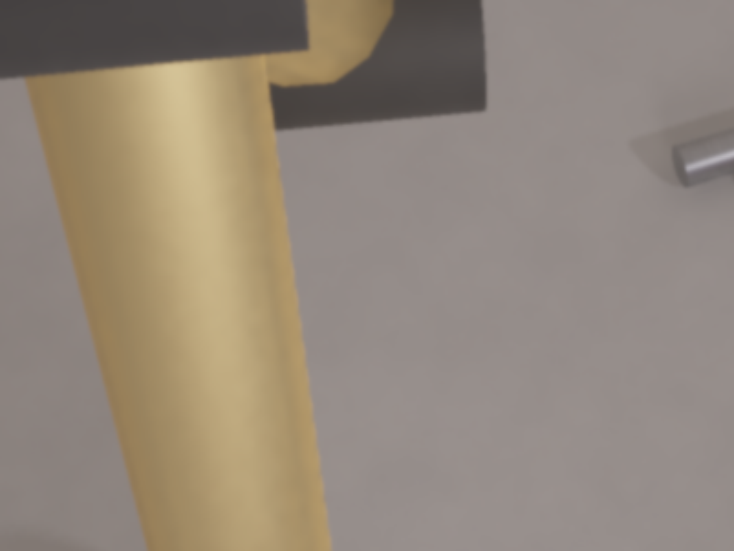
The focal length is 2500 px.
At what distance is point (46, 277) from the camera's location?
152.3 centimetres

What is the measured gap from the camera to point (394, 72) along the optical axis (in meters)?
0.94

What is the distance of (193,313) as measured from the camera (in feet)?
2.92

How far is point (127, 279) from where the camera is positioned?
876 millimetres

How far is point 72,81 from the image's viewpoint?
790 mm
